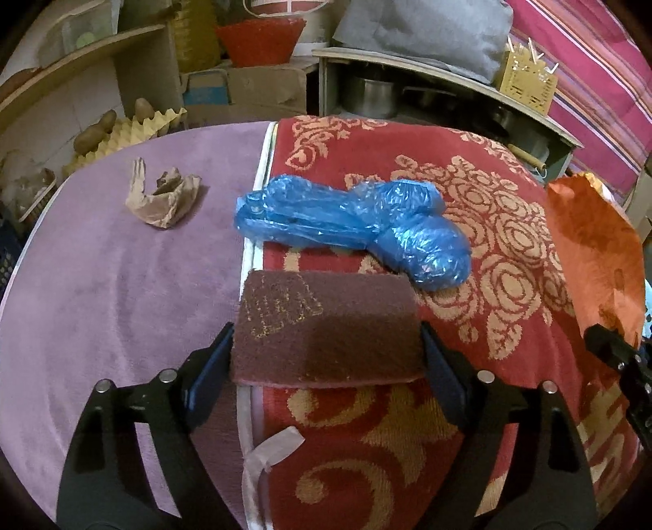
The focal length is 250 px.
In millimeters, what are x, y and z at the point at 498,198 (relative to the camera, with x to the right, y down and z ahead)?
(172, -60, 202)

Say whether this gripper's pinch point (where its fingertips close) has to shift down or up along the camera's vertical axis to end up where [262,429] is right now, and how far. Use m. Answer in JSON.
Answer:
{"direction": "down", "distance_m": 0.040}

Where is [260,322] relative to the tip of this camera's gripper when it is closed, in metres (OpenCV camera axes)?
(-0.029, -0.007, -0.025)

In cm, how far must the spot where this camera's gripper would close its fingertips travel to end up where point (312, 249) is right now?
4.6

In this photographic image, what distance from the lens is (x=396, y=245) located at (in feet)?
0.40

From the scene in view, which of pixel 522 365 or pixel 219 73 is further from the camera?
pixel 219 73

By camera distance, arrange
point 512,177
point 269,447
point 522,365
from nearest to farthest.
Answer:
point 269,447 < point 522,365 < point 512,177

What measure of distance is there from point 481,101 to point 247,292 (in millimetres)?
931

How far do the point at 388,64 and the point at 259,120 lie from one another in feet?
1.07

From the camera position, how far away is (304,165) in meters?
0.20

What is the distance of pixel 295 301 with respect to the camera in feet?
0.37

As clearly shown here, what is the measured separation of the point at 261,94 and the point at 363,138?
36.9cm

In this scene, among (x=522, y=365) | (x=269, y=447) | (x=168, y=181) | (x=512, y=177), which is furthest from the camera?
(x=512, y=177)

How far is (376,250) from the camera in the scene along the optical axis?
5.21 inches

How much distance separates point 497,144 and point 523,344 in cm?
30.3

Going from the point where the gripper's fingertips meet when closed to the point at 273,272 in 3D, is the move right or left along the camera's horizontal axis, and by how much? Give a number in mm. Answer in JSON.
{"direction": "left", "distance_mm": 26}

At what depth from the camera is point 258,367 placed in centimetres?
9.4

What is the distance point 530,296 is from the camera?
13.4 cm

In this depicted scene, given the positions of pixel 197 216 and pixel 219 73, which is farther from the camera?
pixel 219 73

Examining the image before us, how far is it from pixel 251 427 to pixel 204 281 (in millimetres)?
85

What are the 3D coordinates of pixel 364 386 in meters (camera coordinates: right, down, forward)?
(0.017, 0.058, 0.103)

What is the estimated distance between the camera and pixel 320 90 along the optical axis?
53.8cm

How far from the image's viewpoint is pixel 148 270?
13.6cm

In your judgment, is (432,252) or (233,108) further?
(233,108)

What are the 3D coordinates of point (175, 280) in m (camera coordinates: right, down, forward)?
(-0.092, 0.013, 0.134)

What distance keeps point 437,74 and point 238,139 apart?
0.49m

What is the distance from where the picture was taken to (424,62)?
486 millimetres
